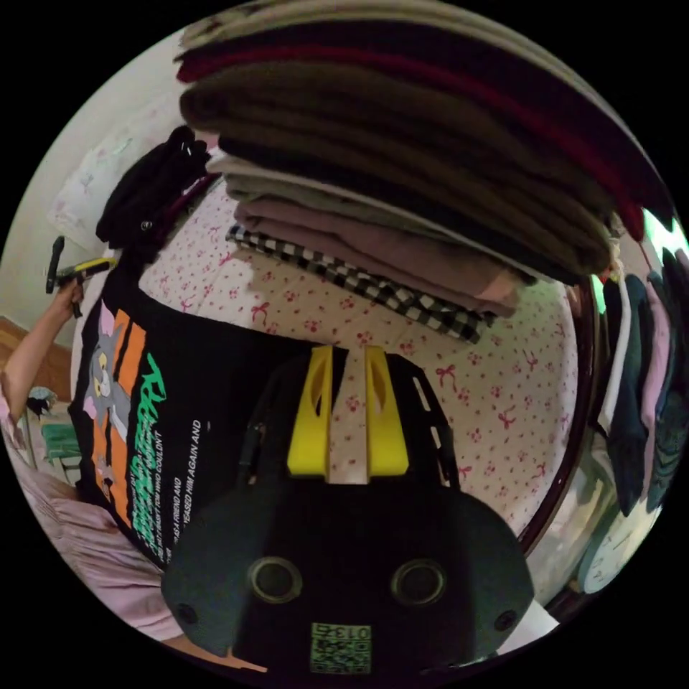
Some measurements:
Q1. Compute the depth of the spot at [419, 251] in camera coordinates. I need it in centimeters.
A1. approx. 16.2 centimeters

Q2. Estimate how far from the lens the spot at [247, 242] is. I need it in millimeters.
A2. approx. 238 millimeters

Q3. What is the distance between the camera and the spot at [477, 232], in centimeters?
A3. approx. 12.0 centimeters

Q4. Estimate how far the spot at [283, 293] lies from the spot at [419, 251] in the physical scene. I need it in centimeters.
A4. approx. 17.0 centimeters

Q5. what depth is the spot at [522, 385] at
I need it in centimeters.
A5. approx. 20.5 centimeters

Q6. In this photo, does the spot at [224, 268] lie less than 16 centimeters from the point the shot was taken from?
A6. no

